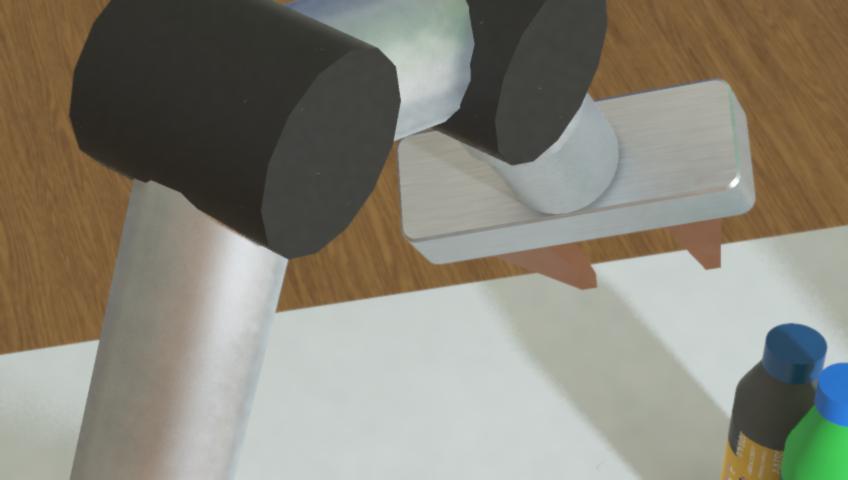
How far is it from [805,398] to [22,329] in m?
1.66

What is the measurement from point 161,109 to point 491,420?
58.4 cm

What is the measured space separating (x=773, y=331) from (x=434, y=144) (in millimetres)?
249

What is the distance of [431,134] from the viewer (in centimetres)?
102.3

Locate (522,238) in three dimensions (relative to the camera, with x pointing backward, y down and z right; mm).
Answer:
(-1015, -1, 41)

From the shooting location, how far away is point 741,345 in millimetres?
1360

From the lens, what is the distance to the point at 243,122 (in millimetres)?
735

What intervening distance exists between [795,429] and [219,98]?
490 millimetres

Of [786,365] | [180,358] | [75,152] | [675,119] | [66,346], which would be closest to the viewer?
[180,358]

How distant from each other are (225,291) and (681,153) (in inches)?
10.79

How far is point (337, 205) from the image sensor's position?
776mm

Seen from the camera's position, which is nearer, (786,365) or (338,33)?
(338,33)

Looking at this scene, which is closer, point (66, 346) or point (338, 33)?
point (338, 33)

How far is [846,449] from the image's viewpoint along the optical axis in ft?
3.69

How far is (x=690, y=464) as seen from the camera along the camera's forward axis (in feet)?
4.21

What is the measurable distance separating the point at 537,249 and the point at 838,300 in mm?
378

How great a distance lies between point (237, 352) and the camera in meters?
0.79

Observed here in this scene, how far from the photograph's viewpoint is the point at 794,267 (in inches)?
55.70

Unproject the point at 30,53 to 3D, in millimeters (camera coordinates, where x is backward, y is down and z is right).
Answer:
(-3129, -239, -505)

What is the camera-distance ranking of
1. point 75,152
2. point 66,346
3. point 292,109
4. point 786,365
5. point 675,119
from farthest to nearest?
point 75,152 > point 66,346 > point 786,365 > point 675,119 > point 292,109

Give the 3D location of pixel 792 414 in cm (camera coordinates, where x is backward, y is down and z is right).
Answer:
(-118.2, 8.5, 17.9)

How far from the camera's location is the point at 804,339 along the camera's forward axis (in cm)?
118.3

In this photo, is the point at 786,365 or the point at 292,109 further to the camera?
the point at 786,365
